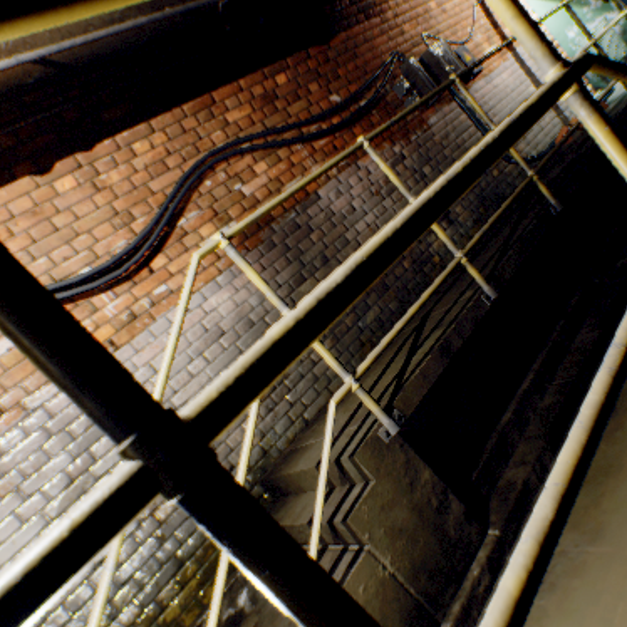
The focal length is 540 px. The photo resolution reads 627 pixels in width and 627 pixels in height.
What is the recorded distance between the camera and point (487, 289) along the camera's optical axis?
3.42 metres

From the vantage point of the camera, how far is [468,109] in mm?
6178

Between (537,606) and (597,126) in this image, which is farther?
(537,606)

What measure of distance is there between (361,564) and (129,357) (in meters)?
2.10

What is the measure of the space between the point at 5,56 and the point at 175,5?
111 cm

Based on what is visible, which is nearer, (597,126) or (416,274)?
(597,126)

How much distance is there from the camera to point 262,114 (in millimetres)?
4817

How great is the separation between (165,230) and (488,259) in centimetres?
246

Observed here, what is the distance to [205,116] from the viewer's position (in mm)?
4499

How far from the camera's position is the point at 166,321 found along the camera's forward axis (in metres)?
3.94

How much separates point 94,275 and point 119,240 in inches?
12.3

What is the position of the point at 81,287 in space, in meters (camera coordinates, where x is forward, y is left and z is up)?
(3.66, 1.45, 0.16)

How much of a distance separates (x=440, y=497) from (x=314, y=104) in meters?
3.87

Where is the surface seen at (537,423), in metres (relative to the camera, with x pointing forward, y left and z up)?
(3.30, -1.46, -0.71)

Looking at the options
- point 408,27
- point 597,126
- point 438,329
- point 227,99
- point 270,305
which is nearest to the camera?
point 597,126

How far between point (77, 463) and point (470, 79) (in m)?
5.79

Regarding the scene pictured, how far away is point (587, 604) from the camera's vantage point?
2098mm

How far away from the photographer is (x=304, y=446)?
361cm

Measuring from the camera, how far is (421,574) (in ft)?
8.40

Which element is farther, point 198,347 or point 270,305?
point 270,305

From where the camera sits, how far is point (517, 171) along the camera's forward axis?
20.9 feet

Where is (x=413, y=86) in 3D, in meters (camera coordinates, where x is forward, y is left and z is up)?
(5.93, -1.15, 2.54)

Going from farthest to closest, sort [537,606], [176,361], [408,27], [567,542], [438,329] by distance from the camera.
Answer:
[408,27], [176,361], [438,329], [567,542], [537,606]
